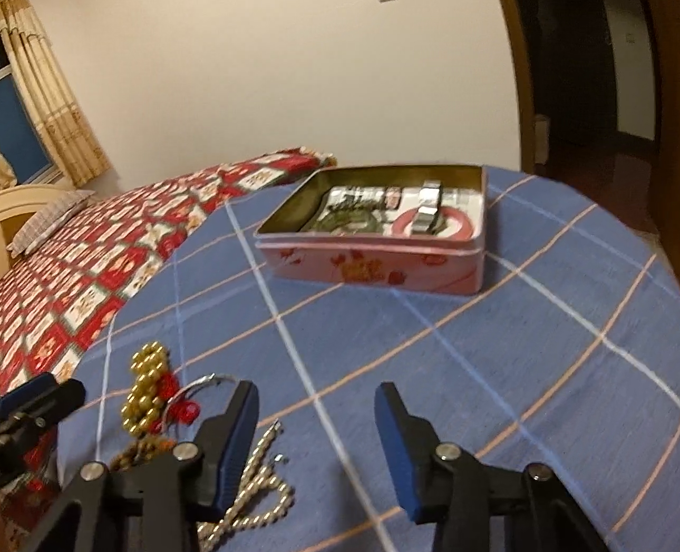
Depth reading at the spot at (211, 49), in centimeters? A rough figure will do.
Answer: 133 centimeters
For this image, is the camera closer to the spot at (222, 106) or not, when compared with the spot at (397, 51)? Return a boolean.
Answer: False
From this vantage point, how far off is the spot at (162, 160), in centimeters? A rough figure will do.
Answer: 204 centimeters
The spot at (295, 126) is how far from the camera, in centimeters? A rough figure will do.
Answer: 154 centimeters
